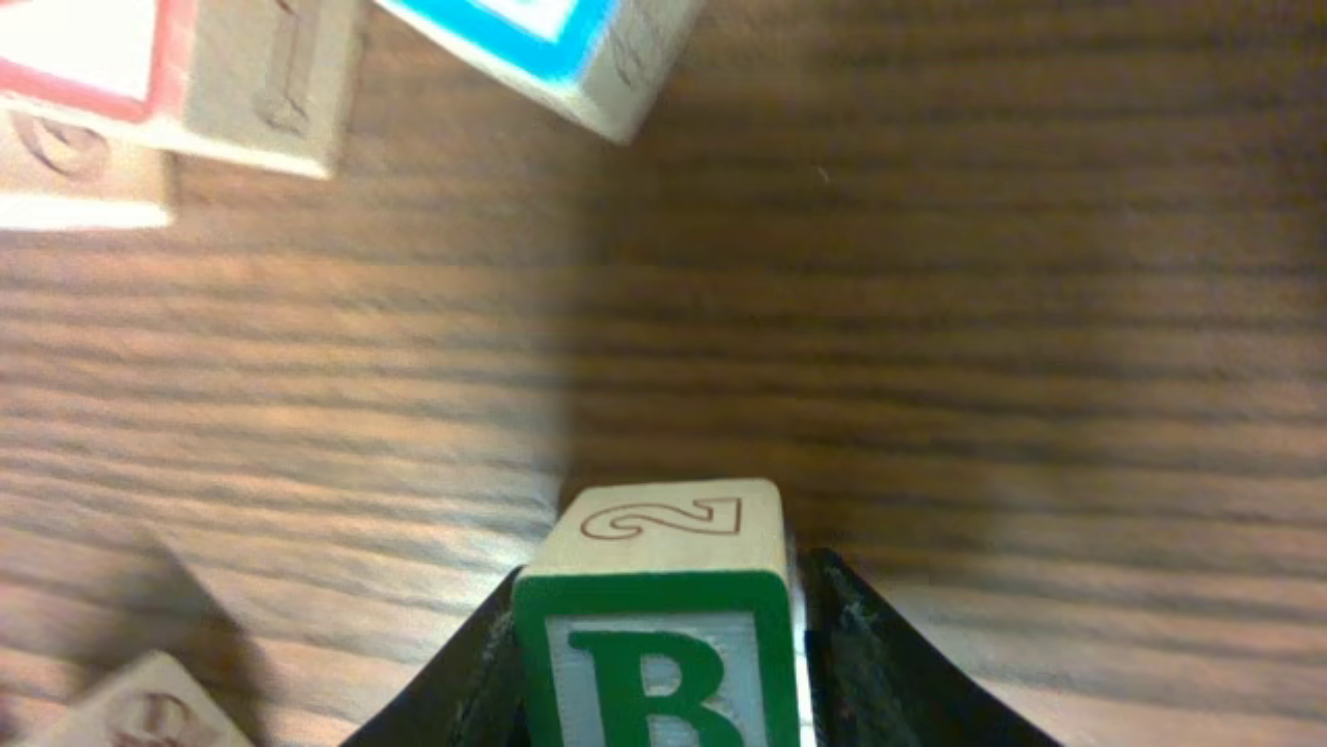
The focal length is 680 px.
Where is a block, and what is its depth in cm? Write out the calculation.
Pixel: (652, 602)
Edges: (517, 626), (788, 611)
Size in pixels = sqrt((788 - 517)^2 + (626 - 611)^2) = 271 px
True size: about 3.0 cm
Depth = focal length * true size / size in pixels = 680 * 3.0 / 271 = 7.5 cm
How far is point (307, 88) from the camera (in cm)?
9.0
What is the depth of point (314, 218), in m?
0.103
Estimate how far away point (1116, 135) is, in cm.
8.5
